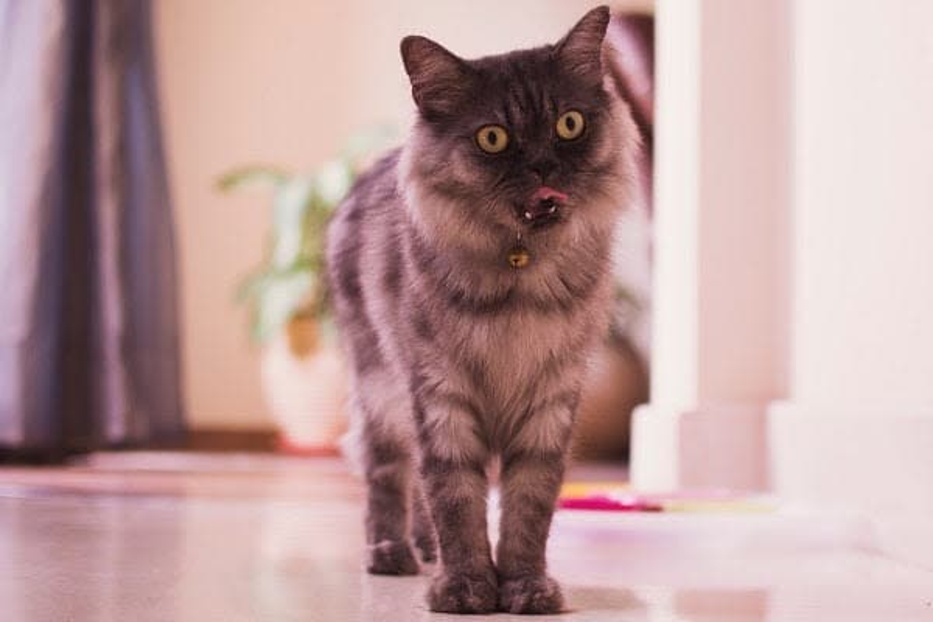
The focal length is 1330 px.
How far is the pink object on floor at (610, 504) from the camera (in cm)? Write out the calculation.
Opposite edges: (559, 502), (661, 505)
True size ≈ 17.3 cm
Apparent size = sqrt((661 - 559)^2 + (505 - 502)^2) = 102 px
Distance = focal length * true size / apparent size = 1330 * 17.3 / 102 = 225.6 cm
